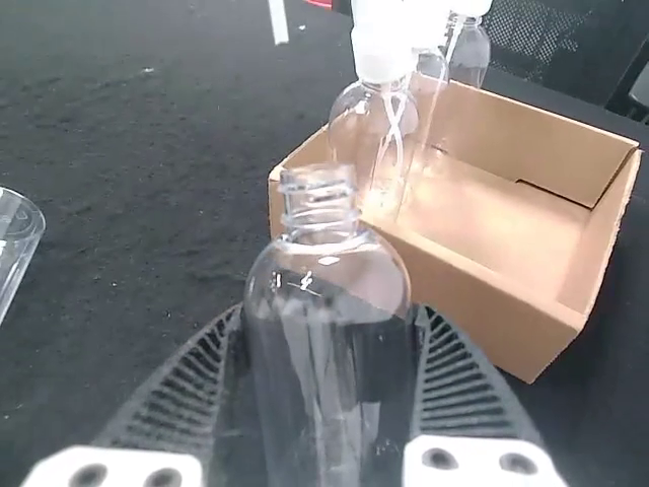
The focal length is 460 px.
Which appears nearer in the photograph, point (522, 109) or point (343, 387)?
point (343, 387)

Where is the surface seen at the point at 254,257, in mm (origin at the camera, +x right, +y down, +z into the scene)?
(-35, 10, 252)

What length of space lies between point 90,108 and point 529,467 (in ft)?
1.159

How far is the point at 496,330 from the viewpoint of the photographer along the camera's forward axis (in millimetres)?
208

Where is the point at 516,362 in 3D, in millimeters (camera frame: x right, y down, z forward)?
(90, 56, 209)

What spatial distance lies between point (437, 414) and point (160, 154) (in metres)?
0.265

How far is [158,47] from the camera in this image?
15.70 inches

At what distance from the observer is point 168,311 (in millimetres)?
227

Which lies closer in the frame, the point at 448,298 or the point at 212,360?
the point at 212,360

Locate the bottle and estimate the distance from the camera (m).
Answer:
(328, 294), 0.104 m

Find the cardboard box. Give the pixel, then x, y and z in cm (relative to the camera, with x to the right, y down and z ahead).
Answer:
(527,202), at (12.9, -2.2, 28.4)

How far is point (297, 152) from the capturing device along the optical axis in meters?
0.237

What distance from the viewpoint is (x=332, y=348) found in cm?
10.5

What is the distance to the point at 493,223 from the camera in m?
0.272

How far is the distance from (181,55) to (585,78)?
476mm

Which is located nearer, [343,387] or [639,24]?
[343,387]

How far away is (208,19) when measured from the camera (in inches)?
17.17

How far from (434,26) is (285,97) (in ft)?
0.550

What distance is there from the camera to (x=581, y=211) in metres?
0.280
